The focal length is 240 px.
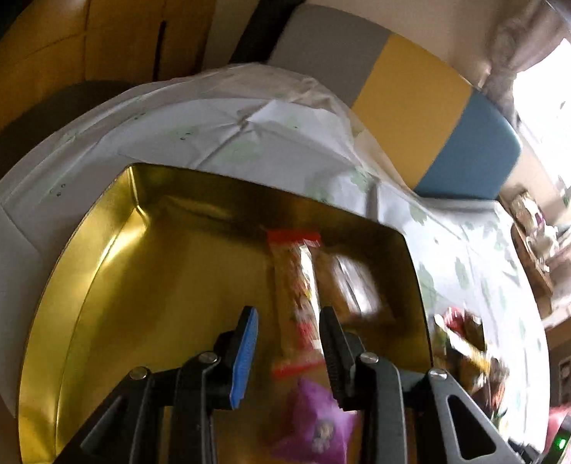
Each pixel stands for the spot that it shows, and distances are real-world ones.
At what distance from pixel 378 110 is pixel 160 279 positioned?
864 mm

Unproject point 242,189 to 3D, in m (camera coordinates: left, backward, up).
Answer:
(0.037, -0.200, 0.036)

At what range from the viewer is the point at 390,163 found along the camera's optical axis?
75.7cm

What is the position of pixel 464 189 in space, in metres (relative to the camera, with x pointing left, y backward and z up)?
(-0.746, -0.772, 0.192)

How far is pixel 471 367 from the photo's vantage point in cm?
16.1

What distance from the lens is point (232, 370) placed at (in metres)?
0.07

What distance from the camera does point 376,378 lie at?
0.06m

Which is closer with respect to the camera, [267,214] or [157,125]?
[267,214]

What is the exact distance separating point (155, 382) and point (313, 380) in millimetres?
125

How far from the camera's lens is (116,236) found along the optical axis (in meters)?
0.17

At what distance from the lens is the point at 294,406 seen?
13.3cm

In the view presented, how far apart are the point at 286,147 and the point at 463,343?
34.9cm

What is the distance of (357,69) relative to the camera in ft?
2.23

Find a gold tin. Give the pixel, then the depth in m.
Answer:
(139, 288), 0.157 m

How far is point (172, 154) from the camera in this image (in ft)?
0.88

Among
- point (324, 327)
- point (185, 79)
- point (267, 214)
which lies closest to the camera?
point (324, 327)

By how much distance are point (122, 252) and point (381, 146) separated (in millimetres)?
876

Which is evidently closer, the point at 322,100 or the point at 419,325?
the point at 419,325

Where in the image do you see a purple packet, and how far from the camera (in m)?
(314, 431), 0.106 m
